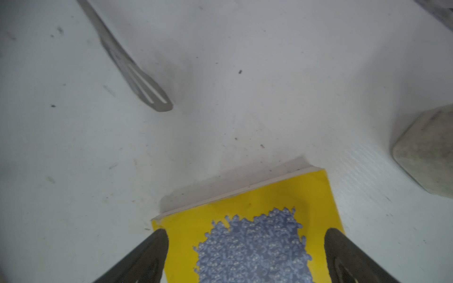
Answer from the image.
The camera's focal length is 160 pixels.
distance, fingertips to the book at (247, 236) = 25 millimeters
